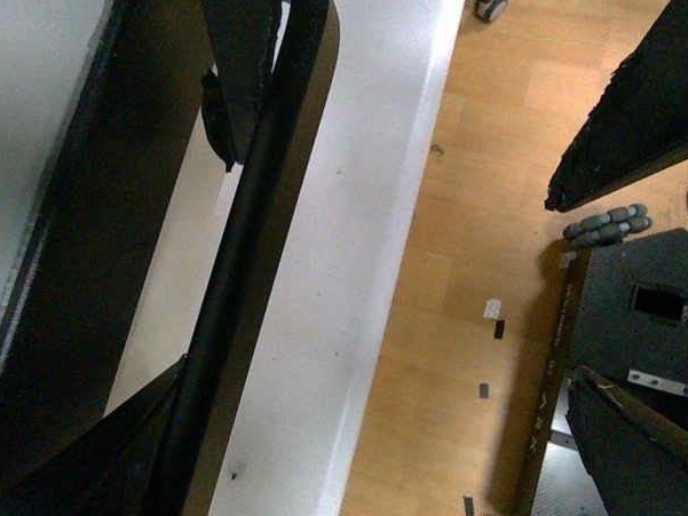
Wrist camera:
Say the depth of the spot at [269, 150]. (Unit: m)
0.078
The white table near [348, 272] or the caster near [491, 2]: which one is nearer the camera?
white table
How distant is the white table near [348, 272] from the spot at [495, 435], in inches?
31.2
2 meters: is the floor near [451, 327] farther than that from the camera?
nope
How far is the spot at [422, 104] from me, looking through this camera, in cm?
25.4
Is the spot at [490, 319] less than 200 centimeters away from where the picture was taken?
yep
